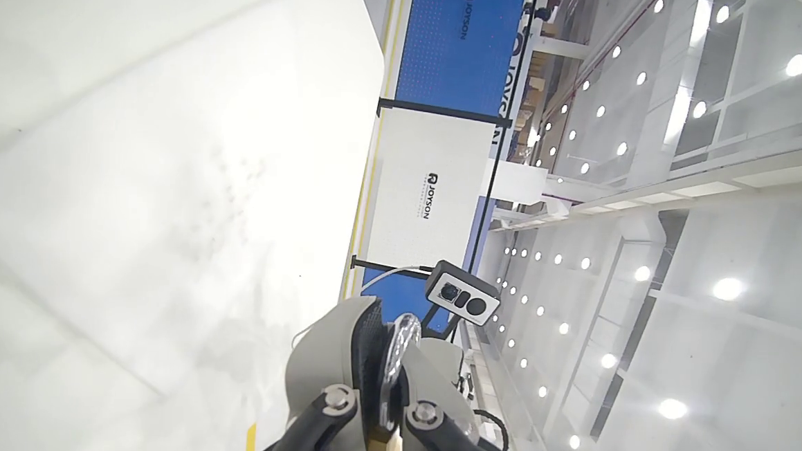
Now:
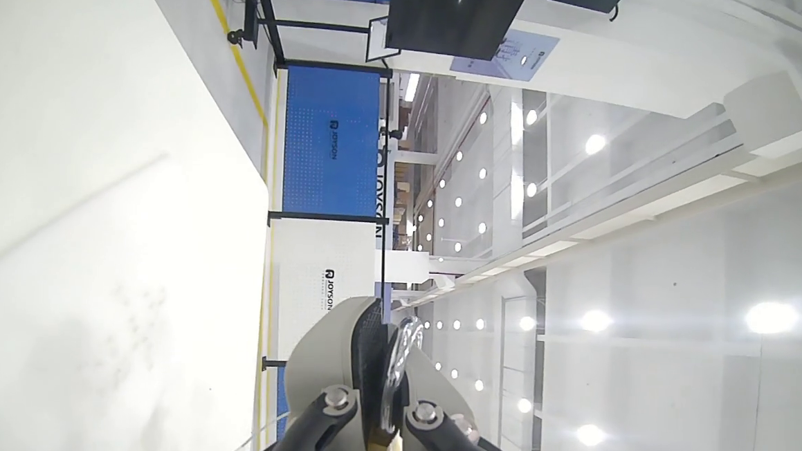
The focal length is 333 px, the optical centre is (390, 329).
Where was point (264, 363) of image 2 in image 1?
[353, 261]
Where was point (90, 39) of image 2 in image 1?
out of view
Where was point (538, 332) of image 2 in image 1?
[652, 286]
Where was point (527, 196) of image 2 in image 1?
[692, 116]
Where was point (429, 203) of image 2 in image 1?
[563, 108]
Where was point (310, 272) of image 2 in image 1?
[412, 173]
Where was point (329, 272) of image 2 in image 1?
[433, 176]
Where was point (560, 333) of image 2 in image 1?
[679, 292]
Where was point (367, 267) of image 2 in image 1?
[474, 177]
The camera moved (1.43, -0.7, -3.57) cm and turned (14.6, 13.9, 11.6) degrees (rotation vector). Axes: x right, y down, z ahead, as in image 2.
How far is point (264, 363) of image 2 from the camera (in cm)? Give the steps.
In image 1: (353, 261)
Lens distortion: small
Without the rotation = (353, 261) rotated by (-14.6, -13.9, -11.6) degrees = (264, 363)
Shift in x = 264 − 264 = 0 px, too small to triangulate
Depth by eye ≈ 310.7 cm
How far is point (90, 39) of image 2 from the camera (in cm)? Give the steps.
In image 1: out of view, so can't triangulate
Depth by eye ≈ 20.0 cm
